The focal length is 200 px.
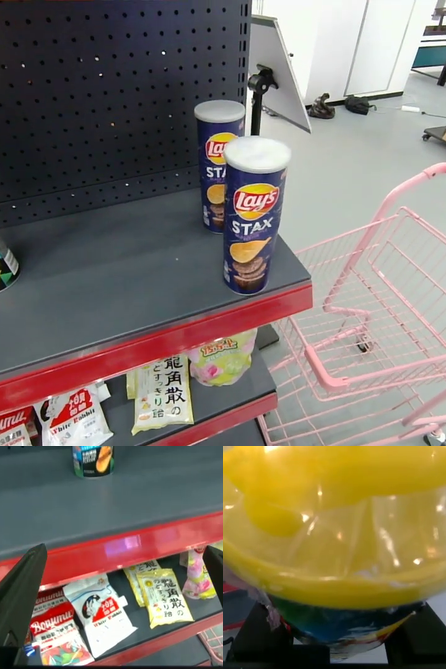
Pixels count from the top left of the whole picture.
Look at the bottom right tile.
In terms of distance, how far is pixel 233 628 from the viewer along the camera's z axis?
1.069 m

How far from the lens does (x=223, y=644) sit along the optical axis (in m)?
1.047

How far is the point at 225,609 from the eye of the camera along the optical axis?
104.8 cm

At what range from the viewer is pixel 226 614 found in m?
1.042

